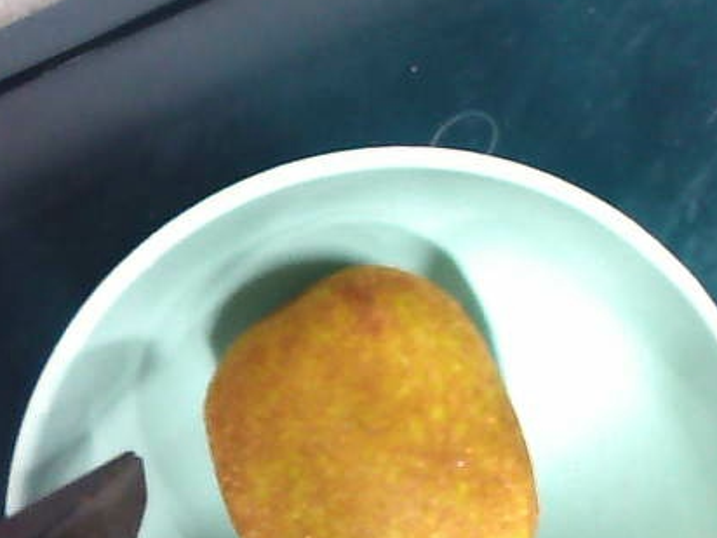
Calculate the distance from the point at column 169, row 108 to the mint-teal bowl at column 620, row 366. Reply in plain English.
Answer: The direct distance between the point at column 169, row 108 and the mint-teal bowl at column 620, row 366 works out to 11.3 cm.
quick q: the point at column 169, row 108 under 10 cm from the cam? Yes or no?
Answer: No
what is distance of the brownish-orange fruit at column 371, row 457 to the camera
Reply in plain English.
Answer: The distance from the camera to the brownish-orange fruit at column 371, row 457 is 13.6 cm.
